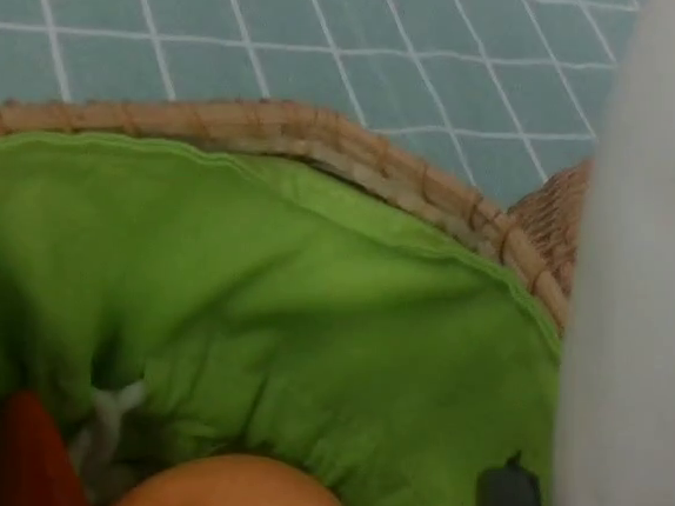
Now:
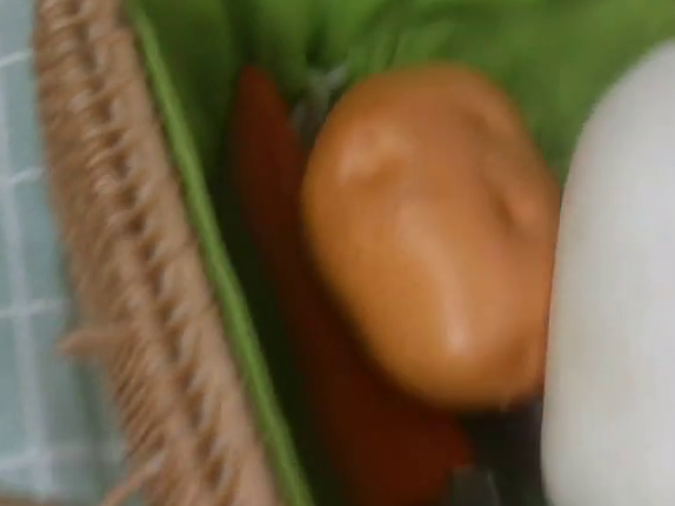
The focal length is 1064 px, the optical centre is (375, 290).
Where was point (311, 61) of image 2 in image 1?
[99, 377]
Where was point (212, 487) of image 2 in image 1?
out of view
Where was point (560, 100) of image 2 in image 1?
[401, 423]
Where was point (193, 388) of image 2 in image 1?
out of view
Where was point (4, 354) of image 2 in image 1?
out of view
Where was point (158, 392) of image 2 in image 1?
out of view
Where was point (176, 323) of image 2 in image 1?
out of view
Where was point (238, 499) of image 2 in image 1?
out of view
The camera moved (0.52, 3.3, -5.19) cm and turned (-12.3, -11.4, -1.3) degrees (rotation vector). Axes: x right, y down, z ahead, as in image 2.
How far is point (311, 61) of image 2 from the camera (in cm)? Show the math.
In image 1: (99, 377)
Lens distortion: small
Without the rotation = (99, 377) rotated by (12.3, 11.4, 1.3) degrees = (317, 144)
Parallax in y = 144 - 61 = 83 px
Pixels from centre = 144 - 290 = -146 px
Depth = (focal length · move down - pixels from centre · move ahead) / parallax = (1064 · 3.3 - (-146) · (-5.19)) / 83 = (3511.2 - 757.74) / 83 = 2753.46 / 83 = 33.2 cm
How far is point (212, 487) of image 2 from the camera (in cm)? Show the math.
In image 1: out of view, so can't triangulate
Depth ≈ 21.5 cm
